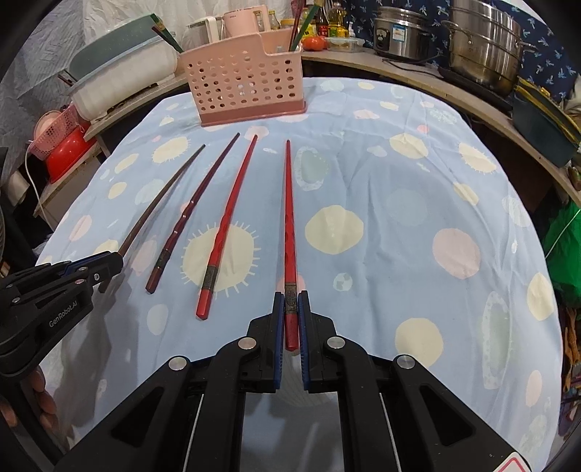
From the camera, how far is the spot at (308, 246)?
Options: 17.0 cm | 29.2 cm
17.0 cm
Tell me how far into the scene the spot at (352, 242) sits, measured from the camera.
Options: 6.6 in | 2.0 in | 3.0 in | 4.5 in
6.6 in
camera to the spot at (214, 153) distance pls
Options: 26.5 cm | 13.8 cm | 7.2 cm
26.5 cm
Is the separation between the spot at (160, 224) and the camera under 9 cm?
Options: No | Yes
No
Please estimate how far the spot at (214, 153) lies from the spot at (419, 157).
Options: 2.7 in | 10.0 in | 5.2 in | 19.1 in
10.0 in
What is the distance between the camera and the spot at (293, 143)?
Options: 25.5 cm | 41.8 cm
25.5 cm
